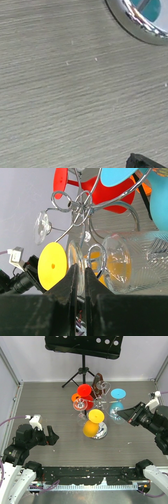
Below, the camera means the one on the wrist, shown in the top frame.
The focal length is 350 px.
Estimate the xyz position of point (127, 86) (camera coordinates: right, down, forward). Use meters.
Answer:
(0.046, 0.003, 0.397)

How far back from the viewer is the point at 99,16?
1.277 feet

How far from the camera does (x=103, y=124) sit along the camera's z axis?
375 millimetres

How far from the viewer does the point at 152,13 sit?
401mm

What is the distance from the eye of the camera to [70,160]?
0.350 meters

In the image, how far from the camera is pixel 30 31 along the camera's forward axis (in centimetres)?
34.6

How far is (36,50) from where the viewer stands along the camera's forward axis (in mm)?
347

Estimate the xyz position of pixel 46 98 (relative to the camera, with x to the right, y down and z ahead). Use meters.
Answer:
(-0.038, 0.015, 0.346)

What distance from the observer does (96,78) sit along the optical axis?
0.378 meters

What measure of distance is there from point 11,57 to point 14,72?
0.046 ft

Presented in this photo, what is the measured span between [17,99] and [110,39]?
127 millimetres

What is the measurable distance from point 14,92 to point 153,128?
0.552ft

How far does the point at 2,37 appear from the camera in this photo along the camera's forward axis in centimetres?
33.0

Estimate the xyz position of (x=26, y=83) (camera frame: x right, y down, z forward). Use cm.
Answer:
(-5.6, -0.1, 33.7)

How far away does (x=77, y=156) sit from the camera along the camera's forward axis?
355mm

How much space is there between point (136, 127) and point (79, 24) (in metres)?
0.128

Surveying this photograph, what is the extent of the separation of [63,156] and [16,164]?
0.049 m
